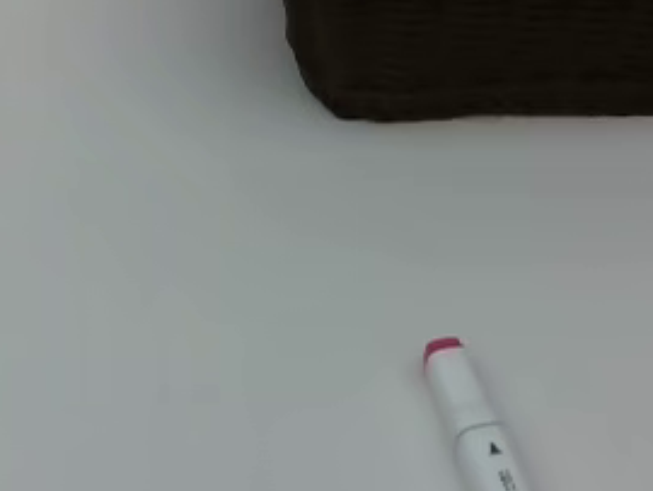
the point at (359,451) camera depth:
449 millimetres.
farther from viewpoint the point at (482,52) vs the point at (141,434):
The point at (482,52).
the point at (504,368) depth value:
476 millimetres.
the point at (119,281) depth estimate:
496 millimetres.
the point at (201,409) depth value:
458 millimetres.
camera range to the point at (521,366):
477 millimetres.
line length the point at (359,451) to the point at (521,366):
64 millimetres.
